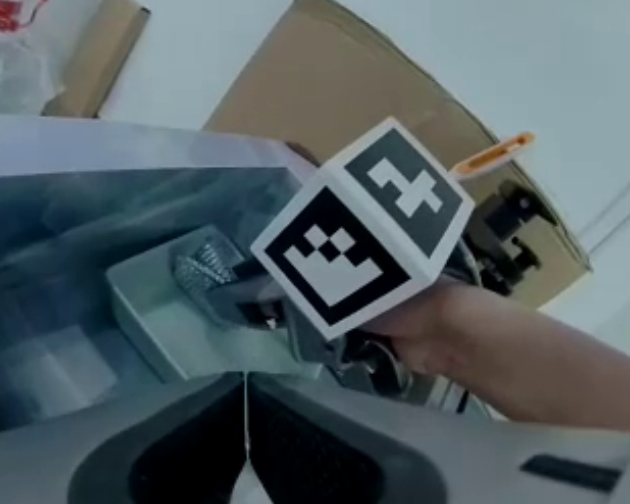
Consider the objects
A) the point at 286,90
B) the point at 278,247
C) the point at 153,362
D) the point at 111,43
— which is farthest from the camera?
the point at 111,43

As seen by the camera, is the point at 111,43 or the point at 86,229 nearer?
the point at 86,229

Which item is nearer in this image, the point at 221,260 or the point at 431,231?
the point at 431,231

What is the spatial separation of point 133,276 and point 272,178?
0.20 m

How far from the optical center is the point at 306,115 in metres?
0.48

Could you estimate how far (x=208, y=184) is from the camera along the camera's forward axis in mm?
251

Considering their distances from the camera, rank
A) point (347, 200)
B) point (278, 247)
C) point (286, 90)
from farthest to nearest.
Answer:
point (286, 90) > point (278, 247) > point (347, 200)

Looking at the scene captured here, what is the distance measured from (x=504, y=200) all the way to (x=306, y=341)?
27.3 cm

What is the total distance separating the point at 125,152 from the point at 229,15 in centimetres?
52.5

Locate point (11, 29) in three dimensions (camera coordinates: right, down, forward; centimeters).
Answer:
(-52.5, -40.4, 29.7)

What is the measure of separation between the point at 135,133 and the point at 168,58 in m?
0.56

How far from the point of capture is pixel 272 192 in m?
0.37

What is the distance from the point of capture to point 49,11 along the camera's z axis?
18.86 inches

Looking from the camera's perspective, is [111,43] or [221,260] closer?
[221,260]

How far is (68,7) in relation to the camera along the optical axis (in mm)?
507

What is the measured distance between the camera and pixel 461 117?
1.327 feet

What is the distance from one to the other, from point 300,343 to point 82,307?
17.2 centimetres

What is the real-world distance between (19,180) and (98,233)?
9.1cm

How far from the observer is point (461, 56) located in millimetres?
396

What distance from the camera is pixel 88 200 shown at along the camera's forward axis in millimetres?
151

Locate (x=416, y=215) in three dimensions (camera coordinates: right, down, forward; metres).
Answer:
(0.044, -0.015, 0.133)

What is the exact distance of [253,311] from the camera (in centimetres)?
21.0

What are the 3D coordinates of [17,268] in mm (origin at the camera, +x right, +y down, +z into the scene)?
(-190, 15, 142)
